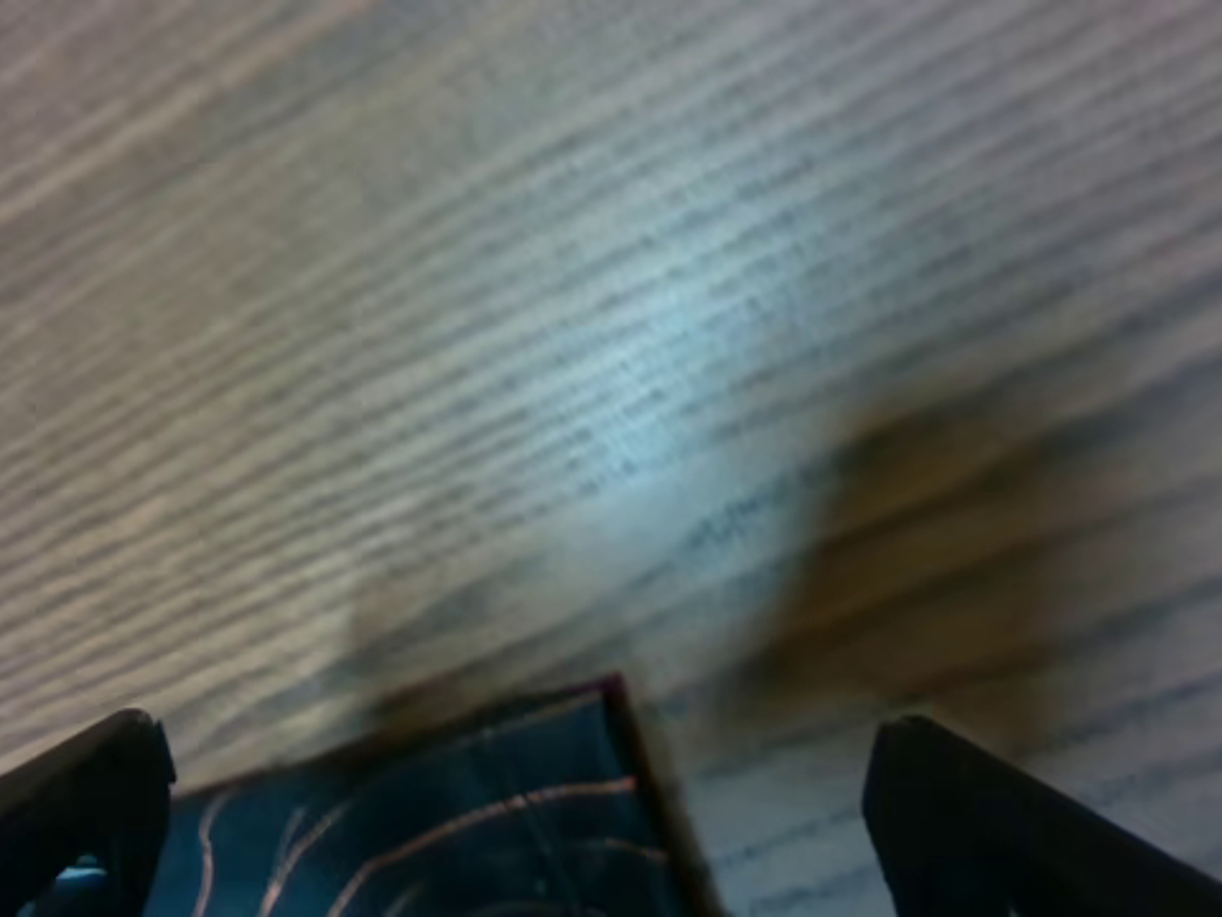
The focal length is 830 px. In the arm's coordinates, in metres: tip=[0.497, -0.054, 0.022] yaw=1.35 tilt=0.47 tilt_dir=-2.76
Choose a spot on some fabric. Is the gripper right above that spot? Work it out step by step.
Fabric: at (492, 818)
Spot straight below the gripper: (568, 687)
Gap right in the image ≈ -0.012 m
Gap up in the image ≈ -0.021 m
Image right, in the arm's axes = (cos(yaw), sin(yaw)) = (cos(1.35), sin(1.35)) = (0.219, 0.976)
Image up, in the arm's axes = (-sin(yaw), cos(yaw)) = (-0.976, 0.219)
Move = gap right · image right + gap up · image up = -0.012 · (0.219, 0.976) + (-0.021) · (-0.976, 0.219) = (0.018, -0.016) m
Goal = tip + move = (0.497, -0.054) + (0.018, -0.016) = (0.515, -0.070) m
Distance to move = √(0.018² + (-0.016)²) = 0.024 m
Lined up (within 0.02 m)? 0.024 ≥ 0.02, so no
